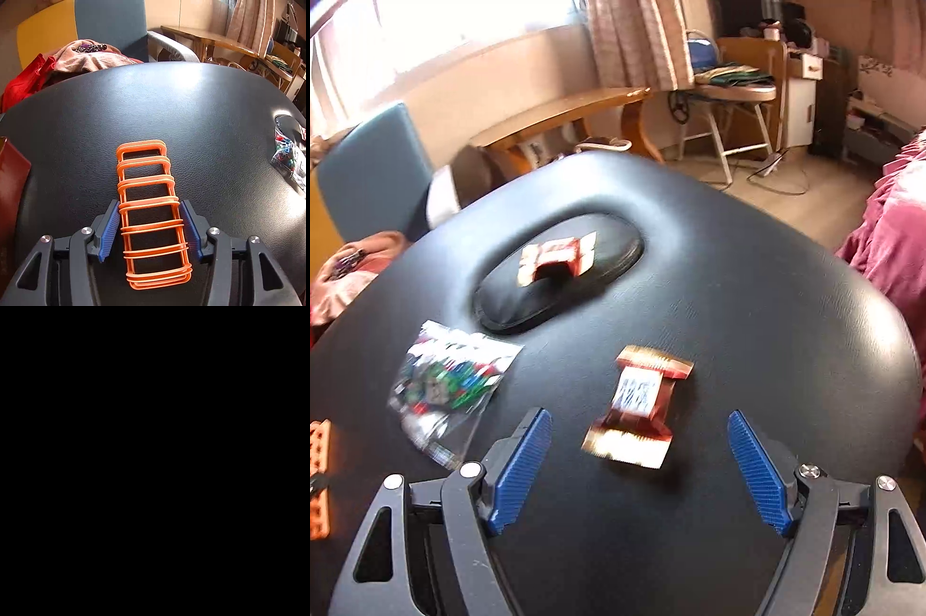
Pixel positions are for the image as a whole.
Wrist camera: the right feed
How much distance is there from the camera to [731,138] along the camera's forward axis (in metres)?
1.394

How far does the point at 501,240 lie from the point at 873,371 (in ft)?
1.138

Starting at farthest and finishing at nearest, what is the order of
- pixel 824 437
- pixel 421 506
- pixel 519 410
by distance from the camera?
pixel 519 410, pixel 824 437, pixel 421 506

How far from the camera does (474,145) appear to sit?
0.694 m

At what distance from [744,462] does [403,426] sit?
230 mm

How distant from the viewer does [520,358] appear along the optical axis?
0.607 ft

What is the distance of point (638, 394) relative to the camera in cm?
12.8

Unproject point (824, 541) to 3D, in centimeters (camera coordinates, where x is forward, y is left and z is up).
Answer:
(3.6, -4.5, -5.1)

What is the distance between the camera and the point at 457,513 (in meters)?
0.050

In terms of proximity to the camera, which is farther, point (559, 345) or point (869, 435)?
point (559, 345)

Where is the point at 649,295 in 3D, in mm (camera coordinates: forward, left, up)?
(195, -21, 8)

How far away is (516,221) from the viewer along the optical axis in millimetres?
317

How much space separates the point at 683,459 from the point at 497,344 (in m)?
0.143

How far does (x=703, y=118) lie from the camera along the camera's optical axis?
3.919 ft

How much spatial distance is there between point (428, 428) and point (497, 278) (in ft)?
0.480

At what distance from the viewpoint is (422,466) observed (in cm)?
14.3

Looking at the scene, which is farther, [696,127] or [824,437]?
[696,127]
